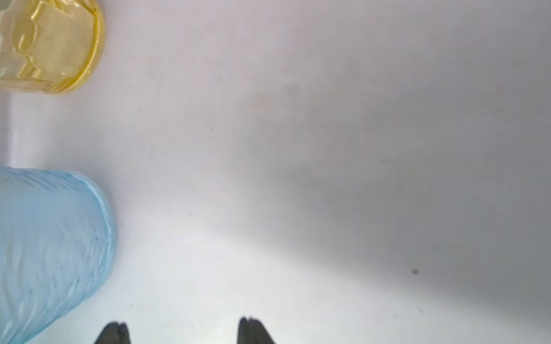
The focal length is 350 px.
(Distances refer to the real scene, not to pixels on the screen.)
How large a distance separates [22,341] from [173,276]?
0.07m

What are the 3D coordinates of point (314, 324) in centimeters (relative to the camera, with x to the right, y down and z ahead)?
(1.3, 5.8, 16.0)

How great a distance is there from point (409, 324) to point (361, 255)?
0.089ft

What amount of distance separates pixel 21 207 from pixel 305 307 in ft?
0.39

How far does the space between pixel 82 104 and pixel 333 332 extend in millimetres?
157

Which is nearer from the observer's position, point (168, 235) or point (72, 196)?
point (72, 196)

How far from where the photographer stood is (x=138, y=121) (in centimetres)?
16.8

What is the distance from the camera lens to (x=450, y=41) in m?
0.15

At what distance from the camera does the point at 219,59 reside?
0.16 m

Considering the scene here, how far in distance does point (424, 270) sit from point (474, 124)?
0.05 metres

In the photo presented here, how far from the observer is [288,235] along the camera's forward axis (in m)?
0.16

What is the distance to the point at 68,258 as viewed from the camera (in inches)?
5.25

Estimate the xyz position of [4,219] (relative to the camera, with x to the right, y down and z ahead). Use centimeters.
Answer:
(-9.3, 1.6, 10.5)

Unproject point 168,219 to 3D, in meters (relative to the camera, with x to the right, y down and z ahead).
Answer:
(-0.052, 0.022, 0.167)

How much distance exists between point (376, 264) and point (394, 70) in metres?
0.07

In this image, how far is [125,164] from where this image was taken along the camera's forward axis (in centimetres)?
17.0

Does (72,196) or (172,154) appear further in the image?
(172,154)

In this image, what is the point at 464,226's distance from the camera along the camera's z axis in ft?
0.50

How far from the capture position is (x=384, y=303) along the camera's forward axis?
156 mm

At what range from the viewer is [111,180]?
171mm
